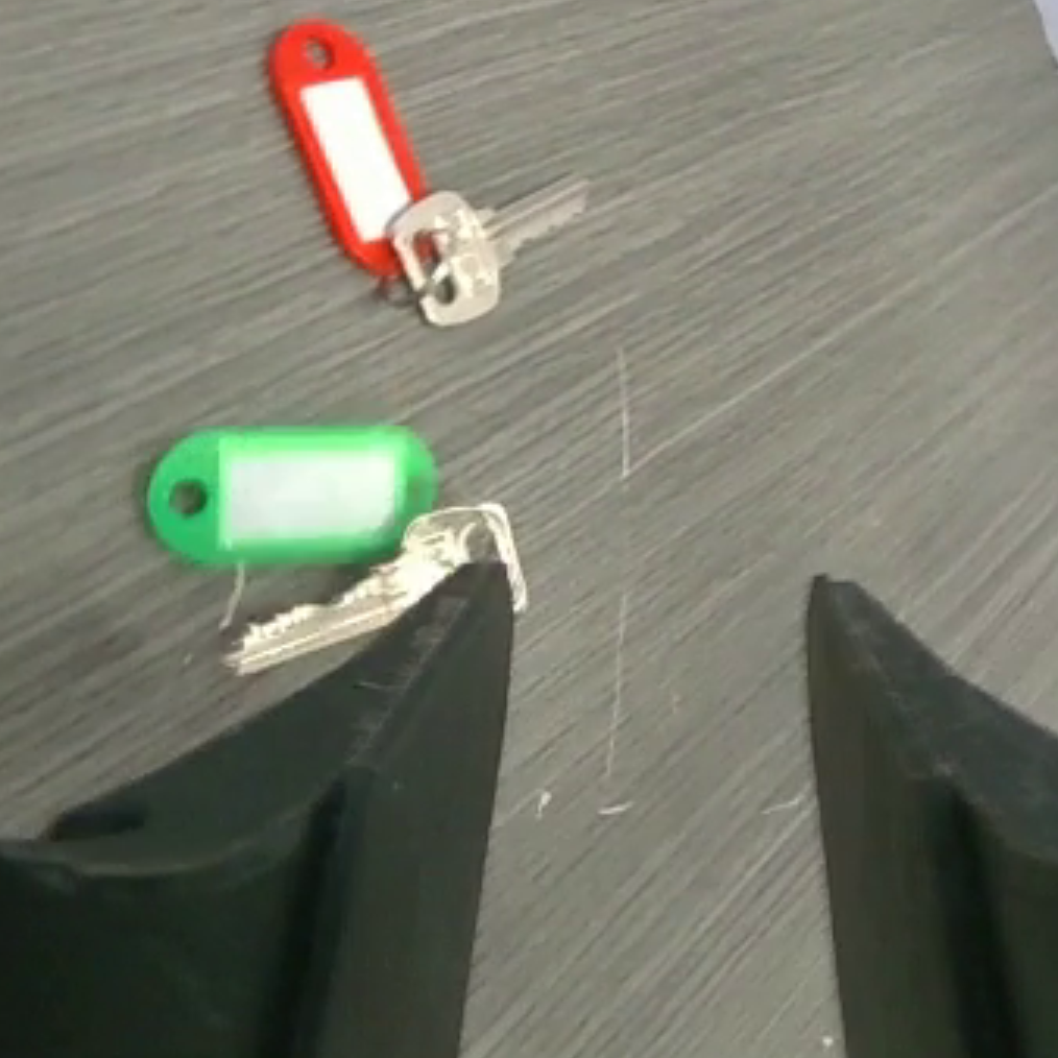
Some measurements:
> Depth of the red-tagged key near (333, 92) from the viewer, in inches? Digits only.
8.7
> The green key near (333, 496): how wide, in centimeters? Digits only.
2.2
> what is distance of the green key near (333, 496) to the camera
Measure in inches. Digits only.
8.1
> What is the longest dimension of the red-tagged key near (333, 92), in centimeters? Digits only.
3.9
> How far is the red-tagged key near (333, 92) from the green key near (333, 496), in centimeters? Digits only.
7.3
